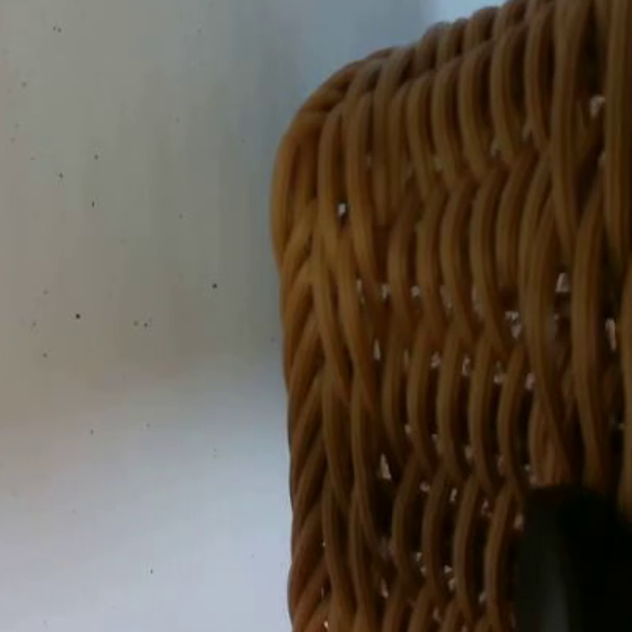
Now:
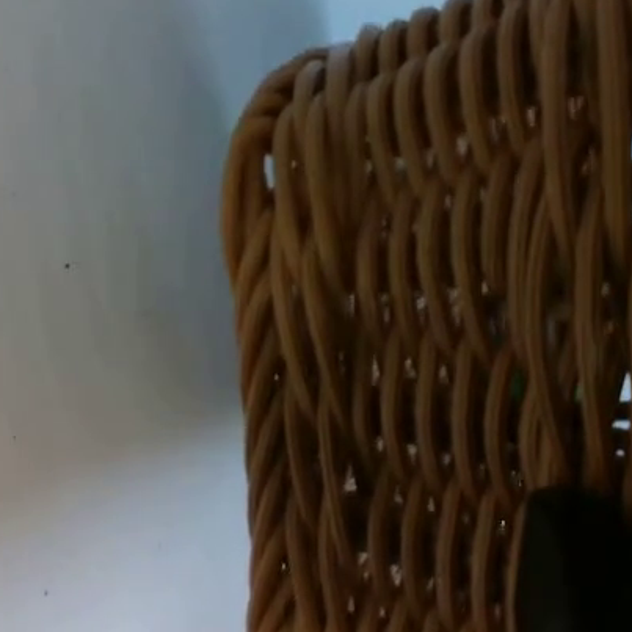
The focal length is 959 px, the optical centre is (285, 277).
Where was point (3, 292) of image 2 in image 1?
[150, 290]
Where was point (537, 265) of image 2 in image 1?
moved
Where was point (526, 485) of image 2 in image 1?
moved
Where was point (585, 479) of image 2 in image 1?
on the gripper
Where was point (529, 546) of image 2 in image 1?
on the gripper
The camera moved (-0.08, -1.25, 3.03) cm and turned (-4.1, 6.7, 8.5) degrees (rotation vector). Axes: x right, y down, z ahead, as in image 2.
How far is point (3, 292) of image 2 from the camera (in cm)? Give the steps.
Same point in image 1: (150, 290)
Lens distortion: small
Without the rotation = (150, 290) rotated by (4.1, -6.7, -8.5) degrees = (32, 250)
Parallax in y = 250 - 292 = -42 px
Pixels from centre = 250 - 277 = -27 px
Depth = (focal length × move down - pixels from centre × move ahead) / parallax = (959 × (-1.25) - (-27) × 3.03) / (-42) = (-1198.75 - (-81.81)) / (-42) = -1116.94 / (-42) = 26.6 cm
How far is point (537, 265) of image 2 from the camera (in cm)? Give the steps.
Same point in image 1: it moved, so can't triangulate
Depth ≈ 12.6 cm
